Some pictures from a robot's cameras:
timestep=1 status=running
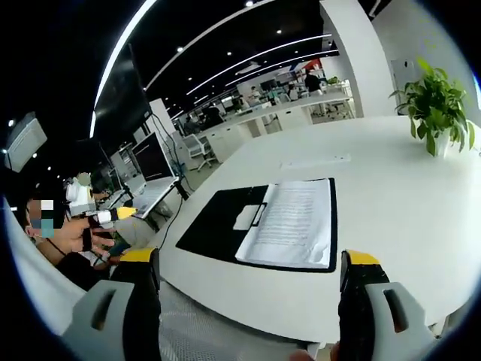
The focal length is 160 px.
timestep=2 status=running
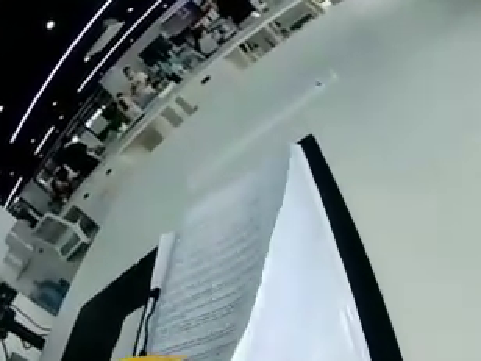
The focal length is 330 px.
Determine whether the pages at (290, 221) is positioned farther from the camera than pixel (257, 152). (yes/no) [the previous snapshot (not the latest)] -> no
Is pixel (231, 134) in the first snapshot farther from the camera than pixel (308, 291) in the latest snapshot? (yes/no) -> yes
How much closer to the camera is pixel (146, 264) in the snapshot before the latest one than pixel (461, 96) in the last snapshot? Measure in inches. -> 6.2
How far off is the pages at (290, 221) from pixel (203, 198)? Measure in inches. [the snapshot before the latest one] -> 18.2
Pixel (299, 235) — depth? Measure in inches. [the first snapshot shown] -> 13.2
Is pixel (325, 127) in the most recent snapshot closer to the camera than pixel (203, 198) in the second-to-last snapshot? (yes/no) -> yes
